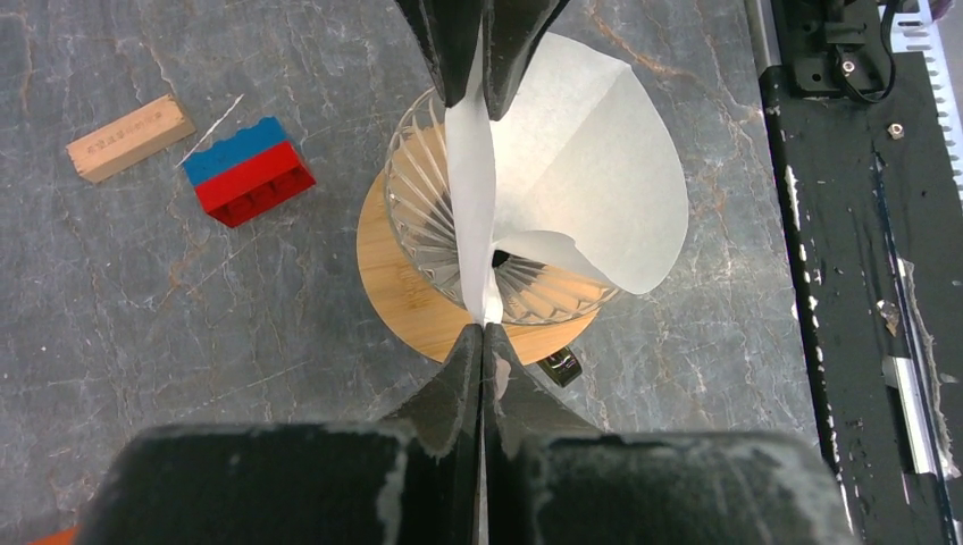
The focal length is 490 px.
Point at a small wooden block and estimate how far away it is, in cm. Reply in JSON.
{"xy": [155, 125], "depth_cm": 32.3}
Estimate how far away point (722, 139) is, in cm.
34.0
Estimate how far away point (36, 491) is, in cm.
28.9
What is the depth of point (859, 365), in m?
0.309
